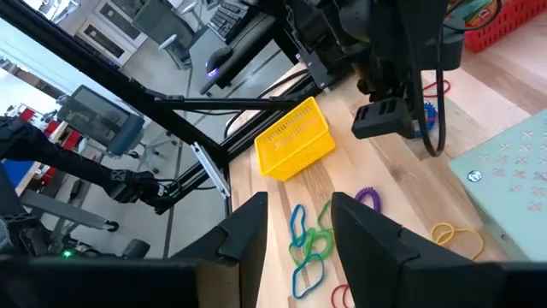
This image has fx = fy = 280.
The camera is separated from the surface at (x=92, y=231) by 3306 mm.
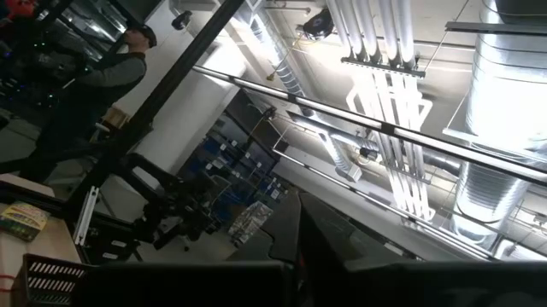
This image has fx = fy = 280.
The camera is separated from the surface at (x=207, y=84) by 3750 mm.
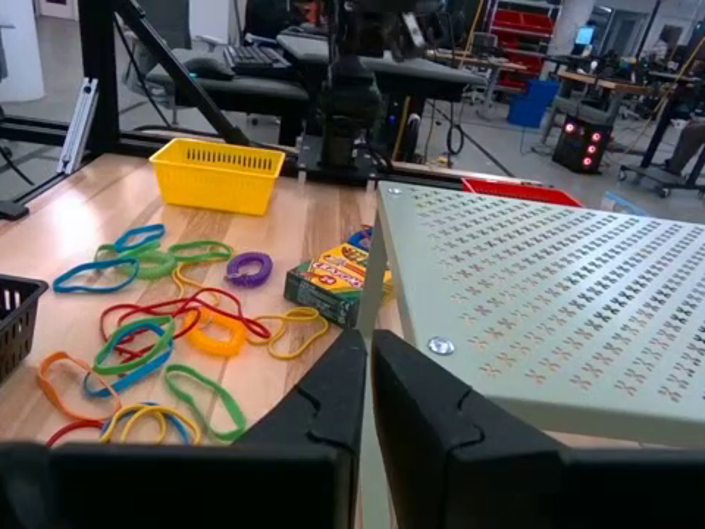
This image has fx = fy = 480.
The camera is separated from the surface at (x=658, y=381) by 177 mm.
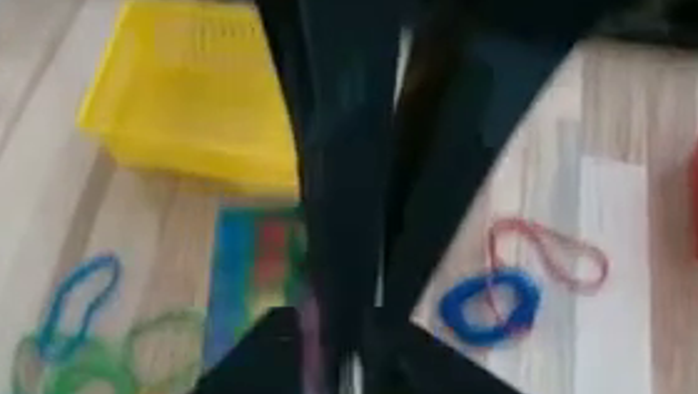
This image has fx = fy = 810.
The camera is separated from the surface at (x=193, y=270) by 508 mm.
